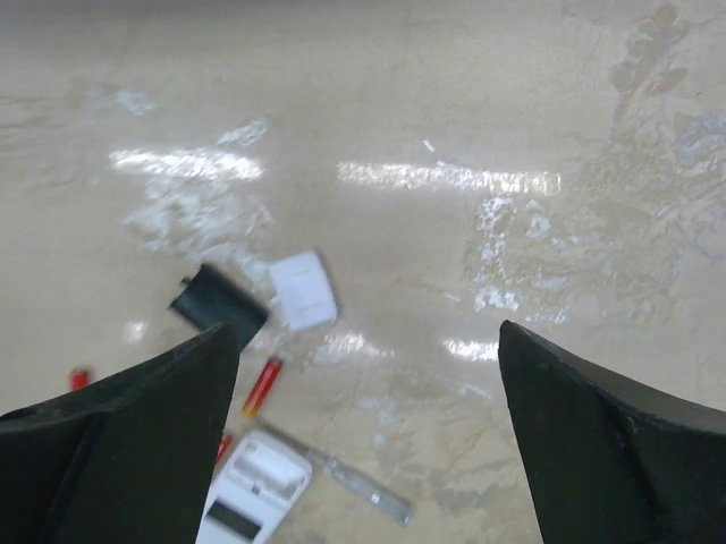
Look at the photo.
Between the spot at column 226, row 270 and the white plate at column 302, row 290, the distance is 0.05m.
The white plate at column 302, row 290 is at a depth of 0.30m.
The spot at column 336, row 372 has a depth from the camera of 0.30m.
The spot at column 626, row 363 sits 0.30m from the camera.
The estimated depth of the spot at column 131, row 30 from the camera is 0.28m.
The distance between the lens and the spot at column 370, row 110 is 0.28m.
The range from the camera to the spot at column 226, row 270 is 0.30m.
